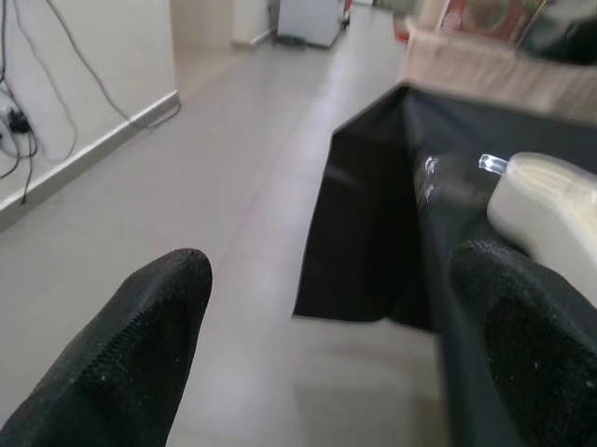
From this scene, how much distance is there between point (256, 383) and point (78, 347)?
0.82m

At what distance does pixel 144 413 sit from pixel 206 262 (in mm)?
41

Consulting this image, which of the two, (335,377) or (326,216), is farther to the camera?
(335,377)

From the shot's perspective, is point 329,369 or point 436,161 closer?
point 436,161

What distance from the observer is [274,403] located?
2.599 feet

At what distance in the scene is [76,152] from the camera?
49.48 inches

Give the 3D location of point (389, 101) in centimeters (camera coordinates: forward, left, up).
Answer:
(44.5, -10.5, 13.9)

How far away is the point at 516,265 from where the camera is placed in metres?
0.08

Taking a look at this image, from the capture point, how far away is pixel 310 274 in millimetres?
667

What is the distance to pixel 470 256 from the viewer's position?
0.306 feet

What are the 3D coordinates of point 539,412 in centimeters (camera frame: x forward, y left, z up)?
(6.7, -4.2, -3.4)

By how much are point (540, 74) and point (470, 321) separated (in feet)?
2.83

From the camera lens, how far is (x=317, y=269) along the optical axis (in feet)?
2.15

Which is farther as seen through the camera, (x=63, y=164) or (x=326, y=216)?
(x=63, y=164)

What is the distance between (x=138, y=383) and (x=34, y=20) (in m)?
1.27

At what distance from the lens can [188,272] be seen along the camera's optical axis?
8.7cm

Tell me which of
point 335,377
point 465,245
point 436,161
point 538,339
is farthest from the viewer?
point 335,377

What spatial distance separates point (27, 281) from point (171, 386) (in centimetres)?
106.0

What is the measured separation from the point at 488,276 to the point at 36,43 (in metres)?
1.29

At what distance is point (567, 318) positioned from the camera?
64 mm

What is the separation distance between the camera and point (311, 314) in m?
0.74

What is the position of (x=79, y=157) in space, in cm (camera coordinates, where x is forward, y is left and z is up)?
(127.0, 73.8, 21.1)

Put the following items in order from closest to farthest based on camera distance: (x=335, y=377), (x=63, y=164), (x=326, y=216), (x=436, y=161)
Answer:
1. (x=436, y=161)
2. (x=326, y=216)
3. (x=335, y=377)
4. (x=63, y=164)
